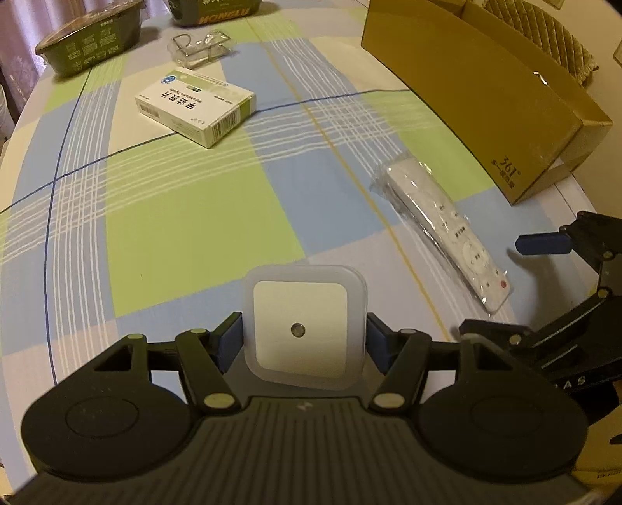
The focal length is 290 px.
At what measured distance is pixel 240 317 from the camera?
13.1 centimetres

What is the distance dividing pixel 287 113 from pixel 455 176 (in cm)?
18.5

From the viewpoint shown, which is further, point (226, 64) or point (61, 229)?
point (226, 64)

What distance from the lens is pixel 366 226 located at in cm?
22.3

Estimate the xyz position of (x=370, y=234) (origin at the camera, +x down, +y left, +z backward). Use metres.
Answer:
(-0.011, -0.050, -0.220)

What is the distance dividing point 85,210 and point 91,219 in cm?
1.6

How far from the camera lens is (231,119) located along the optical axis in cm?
24.9

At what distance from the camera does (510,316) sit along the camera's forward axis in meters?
0.199

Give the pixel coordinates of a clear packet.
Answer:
[200, 48]

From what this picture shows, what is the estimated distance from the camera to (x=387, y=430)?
0.051 m

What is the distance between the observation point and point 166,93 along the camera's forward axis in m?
0.247

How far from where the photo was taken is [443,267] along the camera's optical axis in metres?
0.214

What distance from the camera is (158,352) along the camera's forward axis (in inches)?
3.39

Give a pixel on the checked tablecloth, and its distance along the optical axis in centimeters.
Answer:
(194,218), 21.3 centimeters

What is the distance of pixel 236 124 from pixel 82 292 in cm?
20.7

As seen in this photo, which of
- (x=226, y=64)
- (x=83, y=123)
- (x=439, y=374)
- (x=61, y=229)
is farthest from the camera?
(x=226, y=64)

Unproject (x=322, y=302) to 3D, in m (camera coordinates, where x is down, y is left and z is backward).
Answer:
(0.023, -0.008, -0.126)

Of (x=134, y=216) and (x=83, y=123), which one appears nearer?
(x=134, y=216)

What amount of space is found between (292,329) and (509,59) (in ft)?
0.961

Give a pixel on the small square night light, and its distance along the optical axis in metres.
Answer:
(305,328), 0.128 metres
